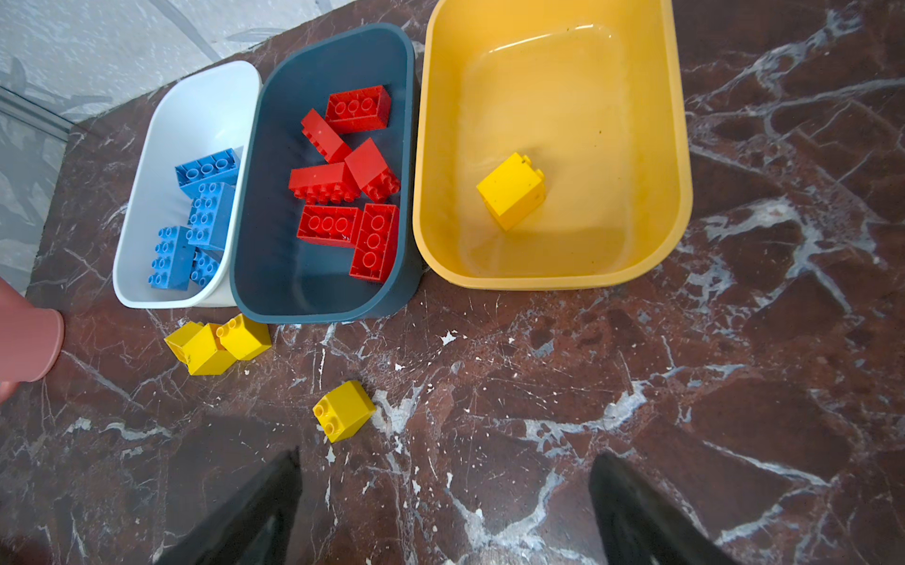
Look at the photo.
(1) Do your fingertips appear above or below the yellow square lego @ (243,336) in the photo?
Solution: Below
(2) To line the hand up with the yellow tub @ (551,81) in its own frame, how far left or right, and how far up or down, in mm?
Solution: 94mm right and 113mm up
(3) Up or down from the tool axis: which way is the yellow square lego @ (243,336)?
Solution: Down
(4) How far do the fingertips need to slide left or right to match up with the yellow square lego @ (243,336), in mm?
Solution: 193mm left
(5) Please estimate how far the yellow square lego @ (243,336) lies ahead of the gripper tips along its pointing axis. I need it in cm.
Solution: About 18.9cm
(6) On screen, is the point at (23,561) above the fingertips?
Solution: No
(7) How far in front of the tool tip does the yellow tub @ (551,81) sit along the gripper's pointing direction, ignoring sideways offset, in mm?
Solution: About 264mm
